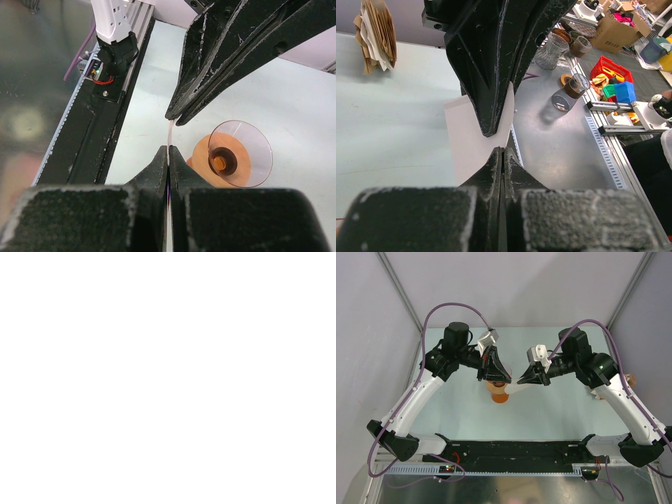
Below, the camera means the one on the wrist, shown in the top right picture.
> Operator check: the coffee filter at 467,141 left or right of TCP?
Left, no doubt.
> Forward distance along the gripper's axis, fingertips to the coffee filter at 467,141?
Roughly 35 mm.
